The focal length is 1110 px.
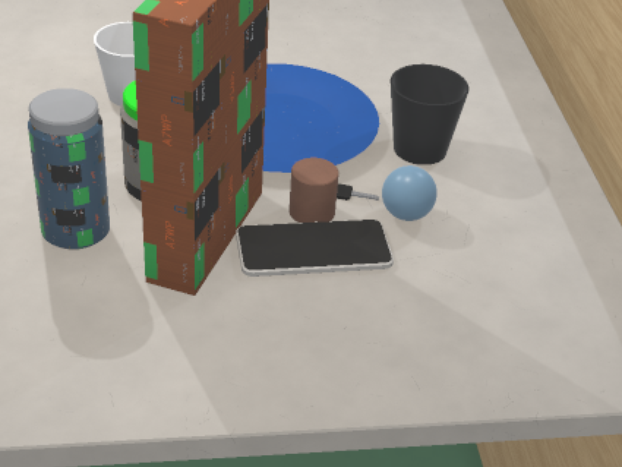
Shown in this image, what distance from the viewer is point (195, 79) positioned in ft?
3.07

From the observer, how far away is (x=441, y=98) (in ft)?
4.25

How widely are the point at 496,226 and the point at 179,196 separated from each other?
0.37m

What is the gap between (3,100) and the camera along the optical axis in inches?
52.36

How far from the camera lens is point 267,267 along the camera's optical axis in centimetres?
110.8

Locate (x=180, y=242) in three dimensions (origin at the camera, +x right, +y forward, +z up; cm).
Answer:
(-12.2, 104.4, -0.8)

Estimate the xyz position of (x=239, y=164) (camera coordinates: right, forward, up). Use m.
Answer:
(-0.071, 1.111, 0.068)

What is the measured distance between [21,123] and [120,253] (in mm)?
266

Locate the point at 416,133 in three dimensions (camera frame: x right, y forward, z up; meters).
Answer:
(0.118, 1.247, 0.112)

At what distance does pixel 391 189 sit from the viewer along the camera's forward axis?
45.80 inches

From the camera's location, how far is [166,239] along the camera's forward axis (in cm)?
104.8

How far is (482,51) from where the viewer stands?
4.909 feet

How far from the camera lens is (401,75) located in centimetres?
127.4

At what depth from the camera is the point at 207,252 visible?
42.60 inches

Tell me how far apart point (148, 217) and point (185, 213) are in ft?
0.13
